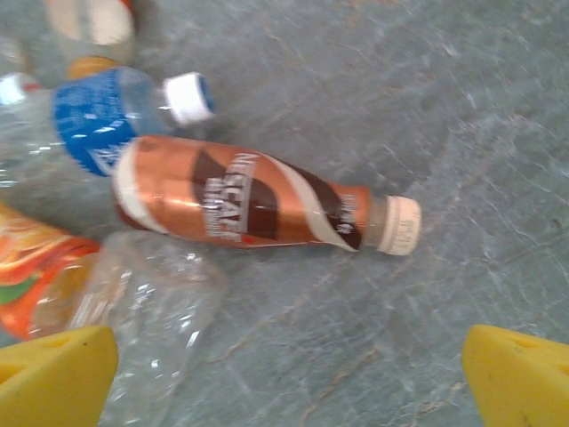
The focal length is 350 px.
Gripper fingertips to the orange juice bottle @ 46,262, straight line: at most 30 centimetres?
[A] No
[B] Yes
Answer: B
To reach the brown Nescafe bottle @ 188,189, which way would the orange juice bottle @ 46,262 need to slide across the image, right or left?
[A] left
[B] right
Answer: B
Relative to the photo, should the orange juice bottle @ 46,262 be pushed down or up so it arrives at the brown Nescafe bottle @ 188,189?
[A] up
[B] down
Answer: A
